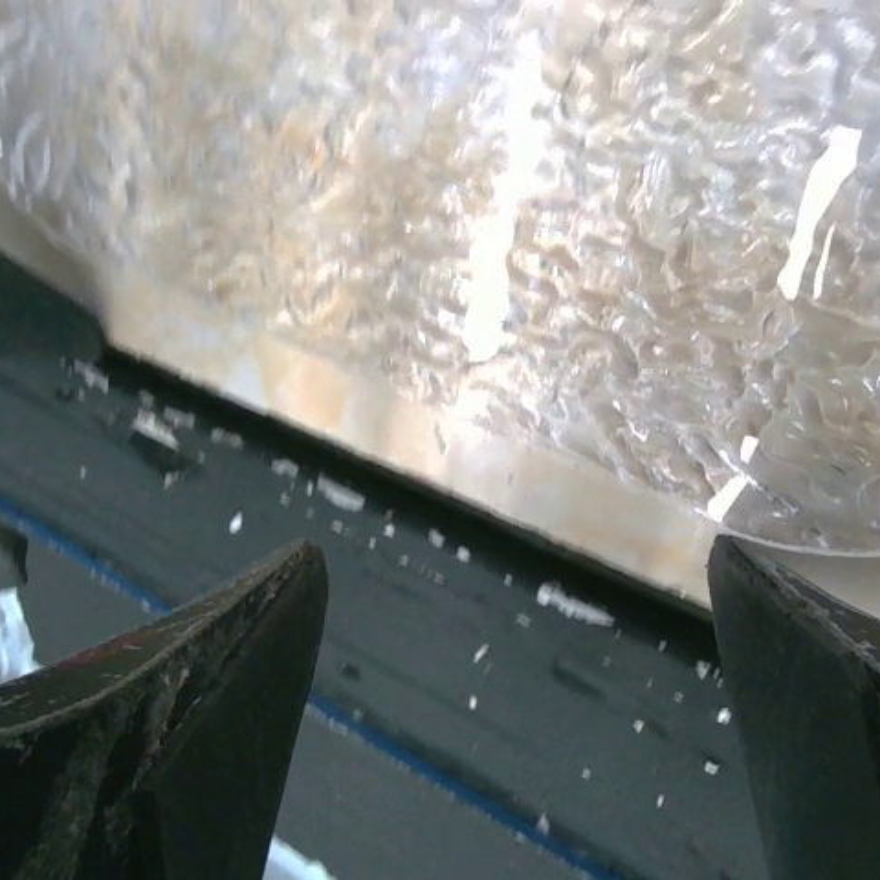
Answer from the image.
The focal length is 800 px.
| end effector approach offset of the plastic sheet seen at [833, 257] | 2.5 centimetres |
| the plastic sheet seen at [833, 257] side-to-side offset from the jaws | 5.2 centimetres to the right |
